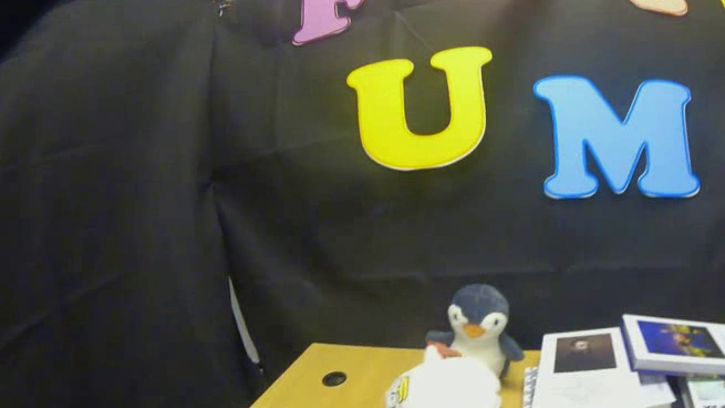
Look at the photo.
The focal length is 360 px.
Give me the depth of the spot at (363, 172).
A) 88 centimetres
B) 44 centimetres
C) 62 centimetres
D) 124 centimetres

A)

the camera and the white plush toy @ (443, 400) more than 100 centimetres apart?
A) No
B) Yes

A)

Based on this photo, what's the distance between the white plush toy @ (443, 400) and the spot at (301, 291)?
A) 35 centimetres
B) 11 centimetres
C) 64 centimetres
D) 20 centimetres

C)

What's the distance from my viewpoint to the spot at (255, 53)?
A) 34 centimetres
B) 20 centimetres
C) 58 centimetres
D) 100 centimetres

D)

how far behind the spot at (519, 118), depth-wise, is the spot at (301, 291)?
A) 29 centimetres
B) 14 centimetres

A)

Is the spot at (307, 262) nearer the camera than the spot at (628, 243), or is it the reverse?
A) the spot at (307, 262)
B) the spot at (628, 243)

B)

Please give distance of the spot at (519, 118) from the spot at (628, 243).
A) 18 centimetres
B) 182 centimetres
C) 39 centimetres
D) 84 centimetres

C)

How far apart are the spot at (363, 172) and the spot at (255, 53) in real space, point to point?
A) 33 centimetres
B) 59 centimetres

B)

